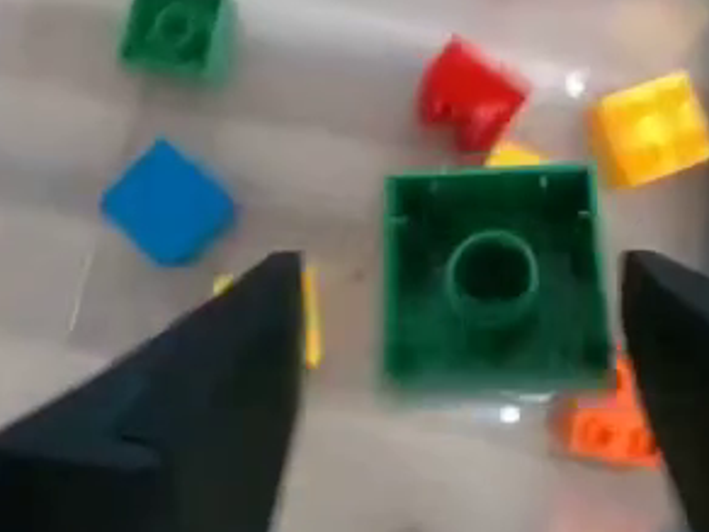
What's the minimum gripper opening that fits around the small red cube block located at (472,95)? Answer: 3.2 cm
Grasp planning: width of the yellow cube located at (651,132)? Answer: 3.9 cm
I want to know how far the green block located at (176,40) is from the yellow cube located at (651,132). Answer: 16.7 cm
